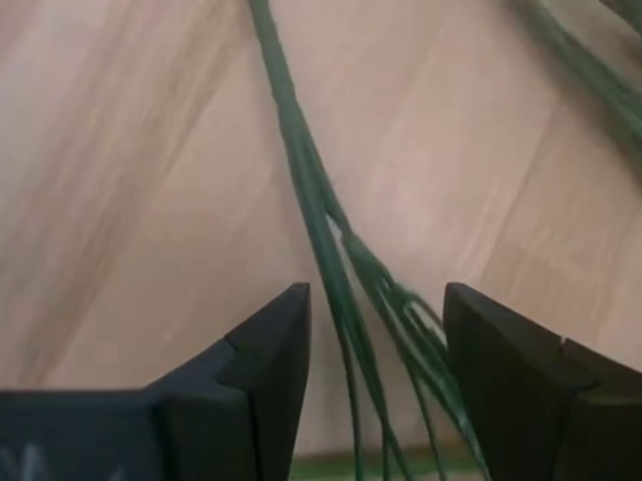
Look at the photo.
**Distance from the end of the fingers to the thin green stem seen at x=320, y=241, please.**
I'd put it at 2.2 cm.

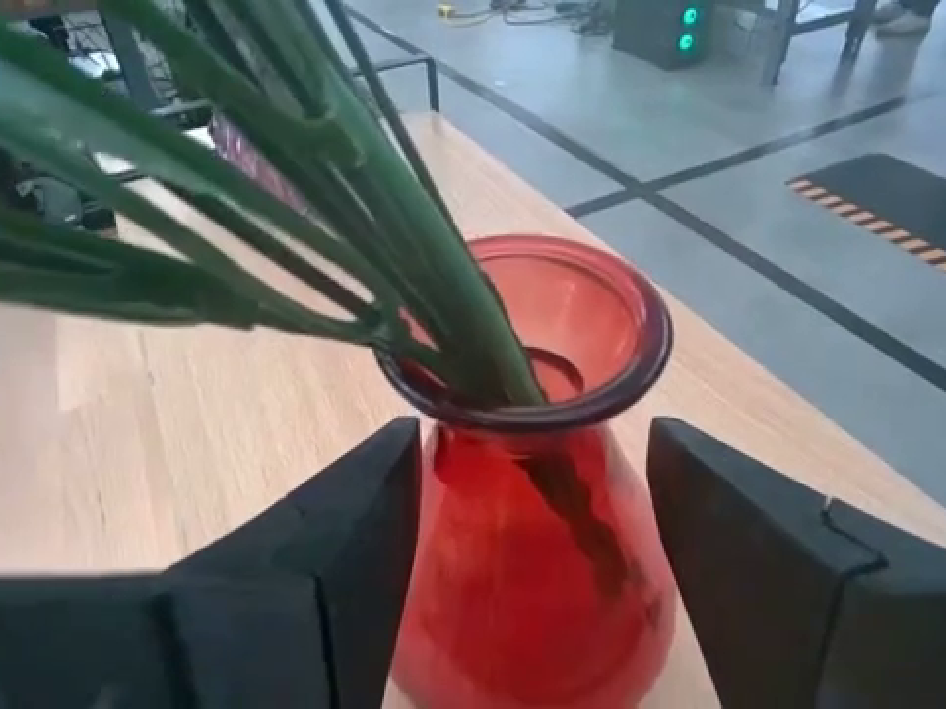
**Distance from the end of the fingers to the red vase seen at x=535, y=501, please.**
I'd put it at 0.7 cm.

